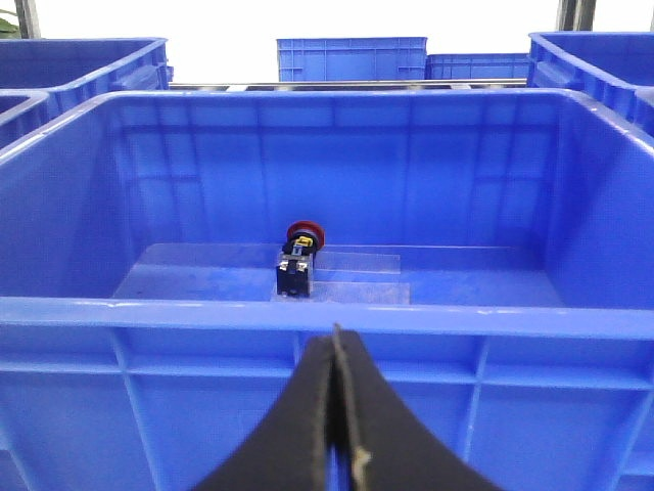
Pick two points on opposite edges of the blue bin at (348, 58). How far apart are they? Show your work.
True size ≈ 42.0 cm
Edge pixels: (278, 60), (425, 58)
Apparent size = sqrt((425 - 278)^2 + (60 - 58)^2) = 147 px
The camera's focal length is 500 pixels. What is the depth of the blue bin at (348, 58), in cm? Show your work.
Depth = focal length * true size / apparent size = 500 * 42.0 / 147 = 142.9 cm
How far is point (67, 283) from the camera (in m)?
0.391
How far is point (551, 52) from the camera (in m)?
0.633
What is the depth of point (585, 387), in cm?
19.2
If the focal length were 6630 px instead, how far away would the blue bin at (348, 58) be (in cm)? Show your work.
Depth = focal length * true size / apparent size = 6630 * 42.0 / 147 = 1894.3 cm
